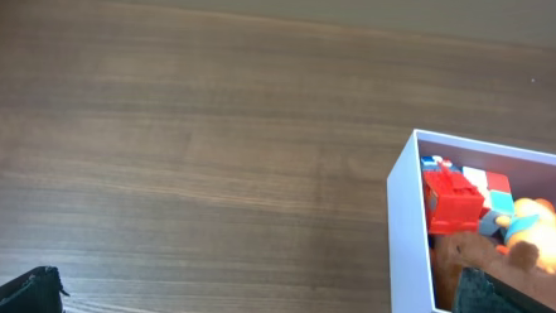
Prompt: Does the width of the red toy exceed 2cm?
[A] Yes [B] No
Response: A

Prompt: Report the point-to-point distance between the red toy @ (x=454, y=198) and the brown plush @ (x=463, y=249).
[A] 10cm [B] 5cm [C] 2cm [D] 22cm
Response: B

